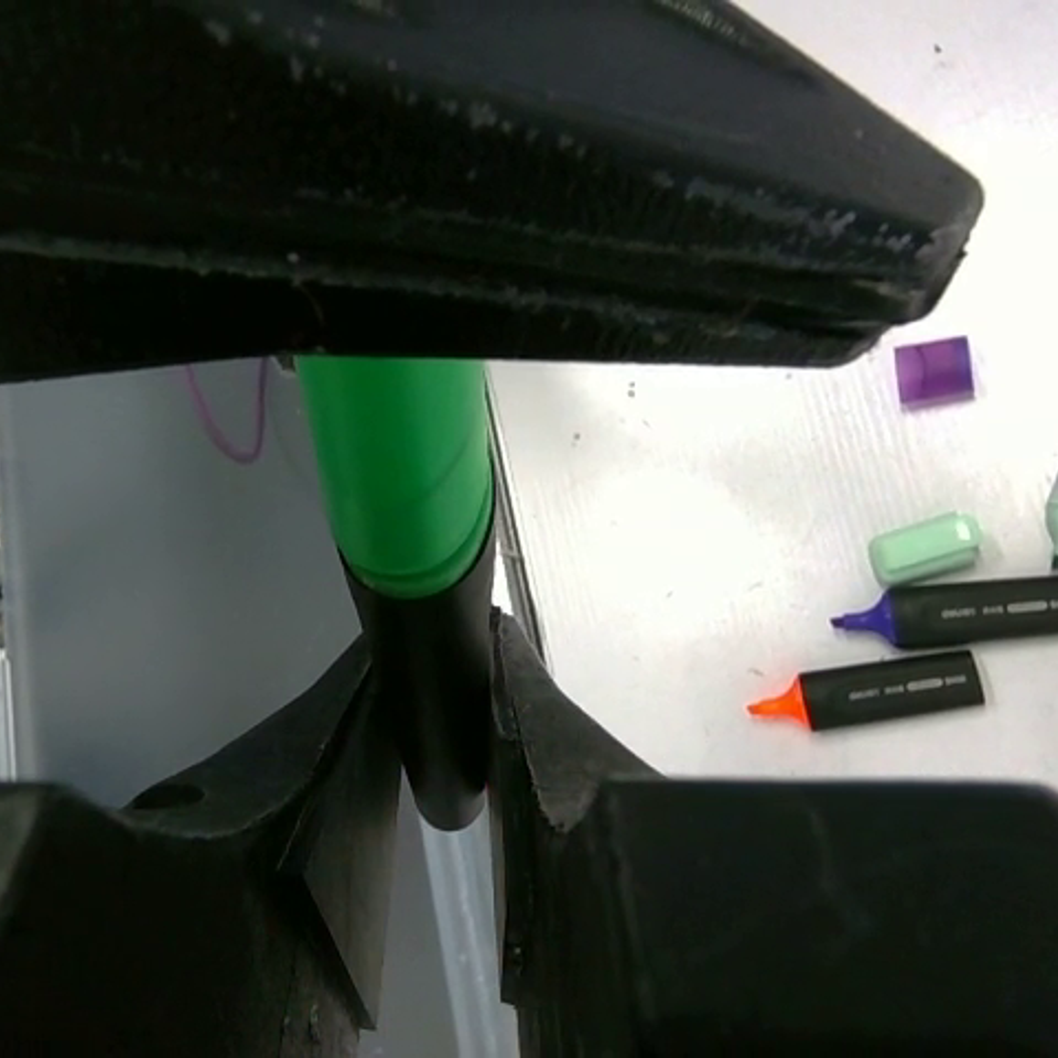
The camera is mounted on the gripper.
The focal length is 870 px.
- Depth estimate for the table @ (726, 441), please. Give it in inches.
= 17.6
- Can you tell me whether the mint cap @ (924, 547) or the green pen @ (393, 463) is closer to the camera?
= green pen
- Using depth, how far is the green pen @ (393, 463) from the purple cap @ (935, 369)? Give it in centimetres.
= 38.8
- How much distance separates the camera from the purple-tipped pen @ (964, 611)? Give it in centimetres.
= 36.9
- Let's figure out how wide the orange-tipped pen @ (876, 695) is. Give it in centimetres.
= 2.5
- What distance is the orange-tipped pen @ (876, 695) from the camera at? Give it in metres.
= 0.384
